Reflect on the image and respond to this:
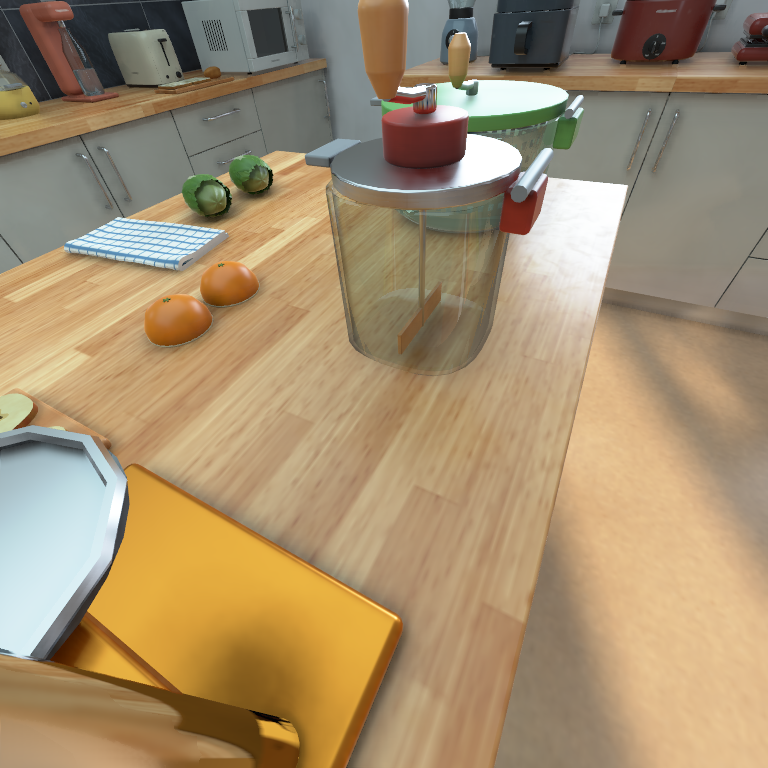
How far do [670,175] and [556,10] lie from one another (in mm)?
709

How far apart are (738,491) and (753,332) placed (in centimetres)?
93.1

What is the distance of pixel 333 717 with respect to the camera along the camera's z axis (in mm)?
175

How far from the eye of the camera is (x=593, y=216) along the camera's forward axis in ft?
1.855

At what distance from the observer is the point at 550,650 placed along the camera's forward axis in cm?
93.2

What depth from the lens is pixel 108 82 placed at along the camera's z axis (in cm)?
182.0

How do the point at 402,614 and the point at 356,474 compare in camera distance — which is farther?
the point at 356,474

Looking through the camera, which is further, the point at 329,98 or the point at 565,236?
the point at 329,98

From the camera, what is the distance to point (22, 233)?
4.193ft

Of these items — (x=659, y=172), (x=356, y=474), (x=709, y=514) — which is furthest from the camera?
(x=659, y=172)

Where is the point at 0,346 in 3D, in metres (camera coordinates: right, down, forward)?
(-0.427, -0.042, 0.421)

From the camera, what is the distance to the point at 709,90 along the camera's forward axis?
1.218 metres

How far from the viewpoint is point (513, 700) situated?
0.871 m

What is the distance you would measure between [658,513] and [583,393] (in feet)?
1.650

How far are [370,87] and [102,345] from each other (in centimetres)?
250.8

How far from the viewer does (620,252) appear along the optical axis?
166.6cm

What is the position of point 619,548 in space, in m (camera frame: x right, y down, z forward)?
(0.679, 0.475, 1.089)

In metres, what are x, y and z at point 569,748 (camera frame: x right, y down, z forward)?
(0.399, 0.783, 0.811)

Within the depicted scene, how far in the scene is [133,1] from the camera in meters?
1.812

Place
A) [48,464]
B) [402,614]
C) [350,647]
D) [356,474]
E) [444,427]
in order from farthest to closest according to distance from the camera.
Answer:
[444,427] > [356,474] > [402,614] > [350,647] > [48,464]

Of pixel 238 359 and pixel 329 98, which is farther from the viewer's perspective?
pixel 329 98

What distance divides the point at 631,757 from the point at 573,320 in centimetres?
99.8

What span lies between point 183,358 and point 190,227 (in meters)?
0.315
